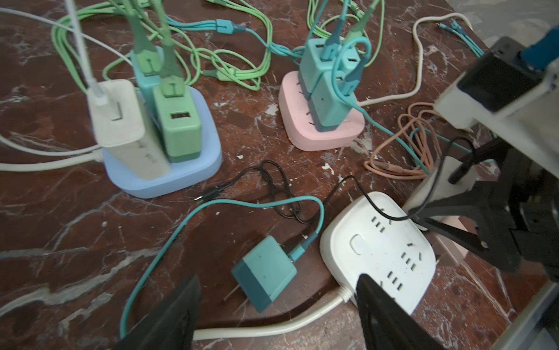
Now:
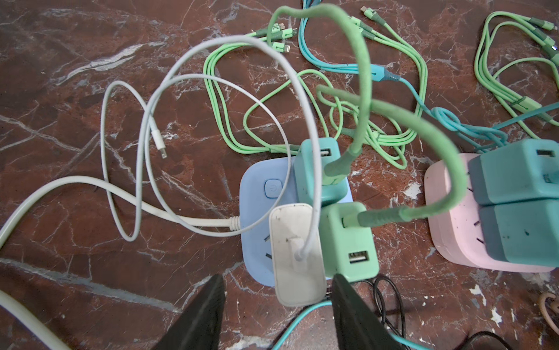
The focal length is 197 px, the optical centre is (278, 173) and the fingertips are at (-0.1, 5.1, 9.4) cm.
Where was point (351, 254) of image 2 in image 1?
[173, 114]
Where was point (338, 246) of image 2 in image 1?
[160, 109]
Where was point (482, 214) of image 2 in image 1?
[309, 105]
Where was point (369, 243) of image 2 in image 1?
[190, 107]
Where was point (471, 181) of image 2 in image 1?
[301, 87]
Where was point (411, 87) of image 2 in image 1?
[258, 36]
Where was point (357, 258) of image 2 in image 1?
[179, 117]
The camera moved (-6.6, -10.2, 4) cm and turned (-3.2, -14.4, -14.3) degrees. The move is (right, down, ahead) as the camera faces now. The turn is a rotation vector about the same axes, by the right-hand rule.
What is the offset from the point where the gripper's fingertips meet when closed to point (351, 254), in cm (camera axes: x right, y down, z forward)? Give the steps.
Same point in image 1: (173, 114)
Lens distortion: small
Without the rotation = (173, 114) rotated by (3.2, 14.4, 14.3) degrees = (246, 91)
Shift in y = 91 - 254 = -163 px
Pixels from centre = 91 - 173 = -82 px
Depth = (focal length * move down - pixels from centre * move ahead) / shift = (197 * (-10.2) - (-82) * 4) / (-163) = (-2009.4 - (-328)) / (-163) = -1681.4 / (-163) = 10.3 cm
Right of the camera: about 3.9 cm
Down from the camera: about 3.9 cm
Offset = (right, down, depth) - fingertips = (3.9, 3.9, 10.3) - (-0.1, 5.1, 9.4) = (4.0, -1.2, 0.9) cm
If I closed now, would that point be between the fingertips? maybe
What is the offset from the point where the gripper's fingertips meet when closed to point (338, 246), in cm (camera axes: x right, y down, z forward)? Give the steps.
Same point in image 1: (160, 109)
Lens distortion: small
Without the rotation = (160, 109) rotated by (3.2, 14.4, 14.3) degrees = (236, 84)
Shift in y = 84 - 246 = -162 px
Pixels from centre = 84 - 173 = -89 px
Depth = (focal length * move down - pixels from centre * move ahead) / shift = (197 * (-10.2) - (-89) * 4) / (-162) = (-2009.4 - (-356)) / (-162) = -1653.4 / (-162) = 10.2 cm
Right of the camera: about 3.1 cm
Down from the camera: about 3.5 cm
Offset = (right, down, depth) - fingertips = (3.1, 3.5, 10.2) - (-0.1, 5.1, 9.4) = (3.2, -1.6, 0.8) cm
If I closed now, would that point be between the fingertips? maybe
